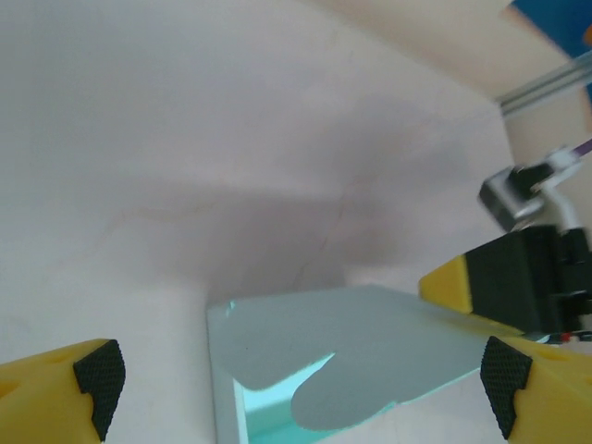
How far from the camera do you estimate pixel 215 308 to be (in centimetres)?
27.4

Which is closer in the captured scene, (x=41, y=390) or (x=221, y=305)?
(x=41, y=390)

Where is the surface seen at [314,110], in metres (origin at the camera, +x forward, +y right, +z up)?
(0.402, 0.020, 0.123)

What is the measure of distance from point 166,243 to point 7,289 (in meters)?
0.10

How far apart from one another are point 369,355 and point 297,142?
244mm

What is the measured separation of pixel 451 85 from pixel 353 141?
12.25 inches

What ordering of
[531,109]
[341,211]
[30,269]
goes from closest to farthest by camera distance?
[30,269], [341,211], [531,109]

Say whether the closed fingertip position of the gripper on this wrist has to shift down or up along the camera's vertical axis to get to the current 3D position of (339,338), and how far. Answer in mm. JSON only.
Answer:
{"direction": "down", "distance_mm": 31}

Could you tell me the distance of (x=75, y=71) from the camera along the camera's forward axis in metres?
0.26

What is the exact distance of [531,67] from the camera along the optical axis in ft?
2.19

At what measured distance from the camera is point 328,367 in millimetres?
177

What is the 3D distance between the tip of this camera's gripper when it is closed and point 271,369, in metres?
0.10

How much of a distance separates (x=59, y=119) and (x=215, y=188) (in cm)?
11.9

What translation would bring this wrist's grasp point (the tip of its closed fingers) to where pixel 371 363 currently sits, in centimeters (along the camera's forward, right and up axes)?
(8.3, 3.5, -3.4)

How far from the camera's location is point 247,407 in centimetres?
27.3

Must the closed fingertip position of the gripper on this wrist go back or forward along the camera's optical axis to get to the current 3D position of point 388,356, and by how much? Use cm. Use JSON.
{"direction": "forward", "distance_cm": 8.8}

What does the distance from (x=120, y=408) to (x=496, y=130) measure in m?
0.73

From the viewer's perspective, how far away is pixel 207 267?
28.4 centimetres

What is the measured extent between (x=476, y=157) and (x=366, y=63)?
26.7 cm

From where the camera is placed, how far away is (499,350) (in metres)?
0.09

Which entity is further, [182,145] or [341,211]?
[341,211]

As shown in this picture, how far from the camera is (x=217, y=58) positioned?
34.0cm

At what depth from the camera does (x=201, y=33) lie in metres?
0.34

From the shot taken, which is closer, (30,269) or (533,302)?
(533,302)

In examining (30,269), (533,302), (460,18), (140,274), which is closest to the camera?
(533,302)

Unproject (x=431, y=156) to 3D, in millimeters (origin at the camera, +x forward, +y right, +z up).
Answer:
(524, 195, 94)

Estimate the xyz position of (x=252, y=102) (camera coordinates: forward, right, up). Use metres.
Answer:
(0.352, -0.043, 0.115)
